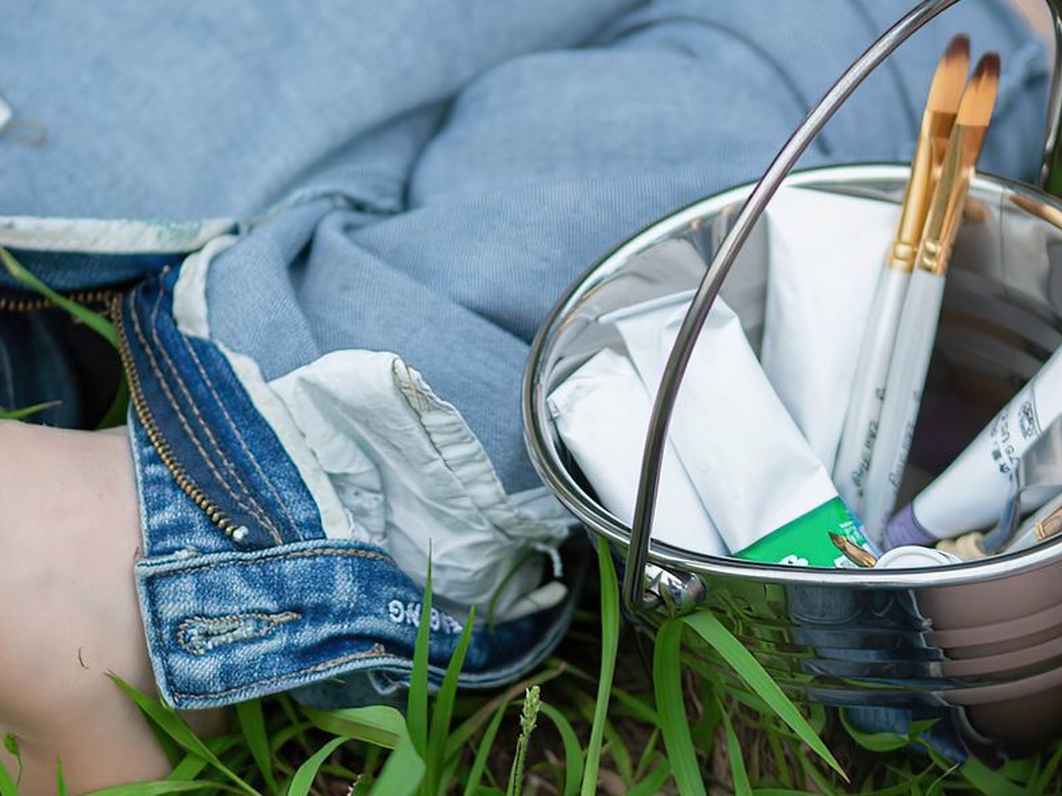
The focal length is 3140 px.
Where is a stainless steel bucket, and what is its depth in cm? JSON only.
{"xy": [911, 626], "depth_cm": 78.3}
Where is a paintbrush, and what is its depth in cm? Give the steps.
Location: (925, 300)
Endpoints: (867, 530), (981, 57)
Size in the image = √((981 - 867)² + (530 - 57)²) = 487 px
True size ≈ 13.0 cm
Depth = focal length · true size / size in the image = 3140 · 13.0 / 487 = 83.8 cm
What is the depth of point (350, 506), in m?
0.833
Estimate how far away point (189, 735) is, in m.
0.857
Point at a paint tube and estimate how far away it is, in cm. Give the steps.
Location: (818, 300)
Endpoints: (811, 447), (827, 188)
Size in the image = √((827 - 811)² + (447 - 188)²) = 259 px
True size ≈ 7.0 cm
Depth = focal length · true size / size in the image = 3140 · 7.0 / 259 = 84.9 cm
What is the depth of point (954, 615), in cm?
78.0
